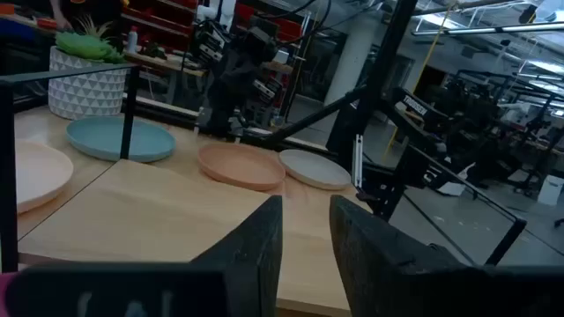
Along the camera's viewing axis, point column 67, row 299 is 1.4 in out.
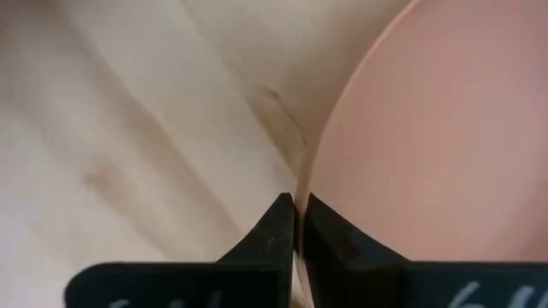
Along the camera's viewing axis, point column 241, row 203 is 6.1 in out.
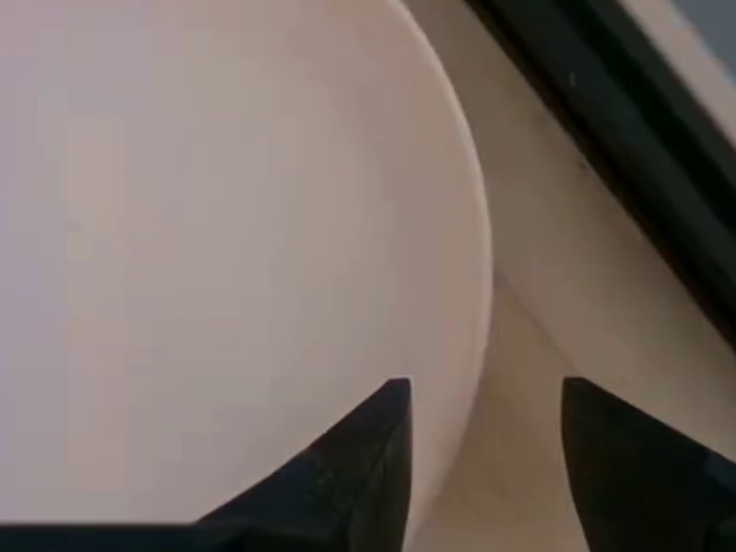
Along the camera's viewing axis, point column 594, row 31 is 5.1 in out.
